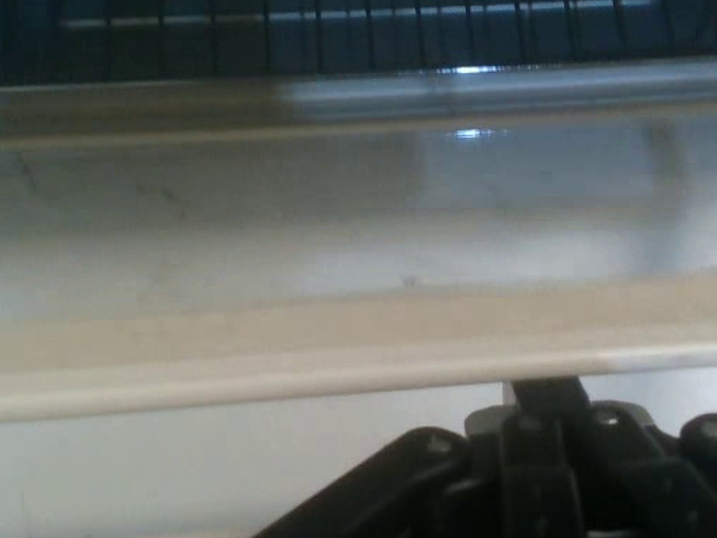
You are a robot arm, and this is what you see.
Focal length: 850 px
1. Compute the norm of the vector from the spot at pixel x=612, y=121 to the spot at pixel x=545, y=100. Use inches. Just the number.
1.3
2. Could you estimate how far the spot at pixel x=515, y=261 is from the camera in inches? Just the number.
15.0
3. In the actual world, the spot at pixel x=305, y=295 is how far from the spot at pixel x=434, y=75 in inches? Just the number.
4.9
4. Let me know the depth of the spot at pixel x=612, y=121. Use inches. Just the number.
15.9
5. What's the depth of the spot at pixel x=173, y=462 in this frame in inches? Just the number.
14.0
